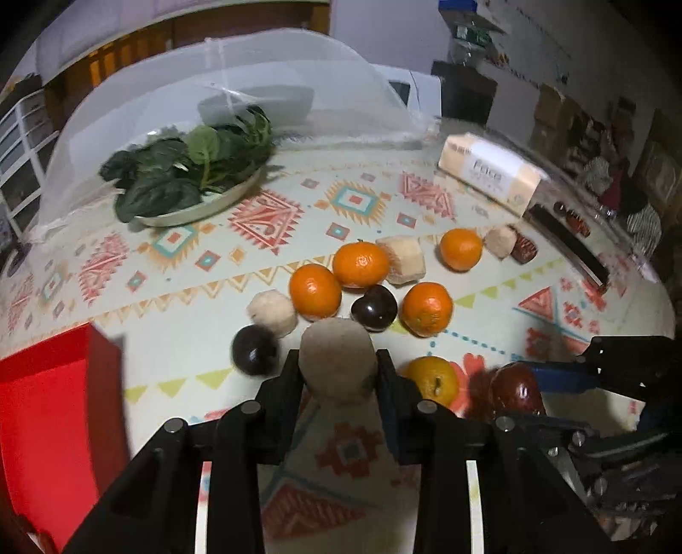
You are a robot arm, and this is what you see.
The real width of the pale beige banana chunk at [337, 360] is roughly 1.2 in.
The depth of the pale beige banana chunk at [337, 360] is 3.8 in.
